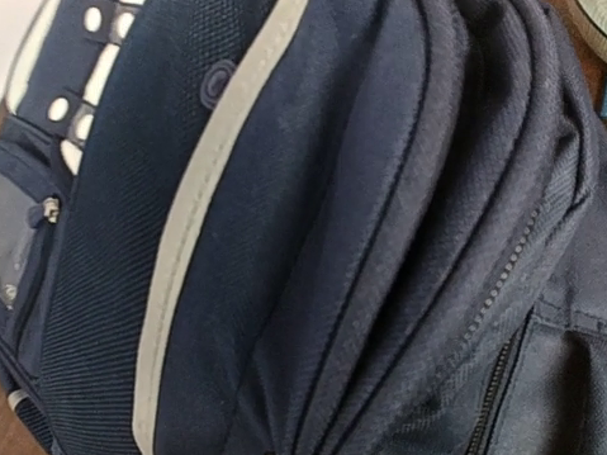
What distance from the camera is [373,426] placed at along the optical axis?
2.71 inches

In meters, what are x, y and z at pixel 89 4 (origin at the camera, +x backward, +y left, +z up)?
(-0.235, 0.142, 0.151)

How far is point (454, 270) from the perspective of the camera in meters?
0.073

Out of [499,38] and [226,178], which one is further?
[226,178]

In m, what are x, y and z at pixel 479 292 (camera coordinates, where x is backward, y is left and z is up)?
(-0.073, -0.032, -0.012)

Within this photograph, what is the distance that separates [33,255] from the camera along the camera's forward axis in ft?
0.858

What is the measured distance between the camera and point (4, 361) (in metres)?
0.267

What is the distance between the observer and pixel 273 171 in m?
0.107

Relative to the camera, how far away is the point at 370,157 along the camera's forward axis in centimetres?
8.2

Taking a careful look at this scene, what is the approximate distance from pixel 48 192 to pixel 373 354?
258 mm

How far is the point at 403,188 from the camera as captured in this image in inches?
3.02

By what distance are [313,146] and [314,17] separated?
3.3cm

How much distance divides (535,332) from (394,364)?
0.114m

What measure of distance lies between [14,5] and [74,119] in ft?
0.897

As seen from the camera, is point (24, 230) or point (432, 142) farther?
point (24, 230)

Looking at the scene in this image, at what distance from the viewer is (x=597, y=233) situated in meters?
0.161

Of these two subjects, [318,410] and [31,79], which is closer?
[318,410]
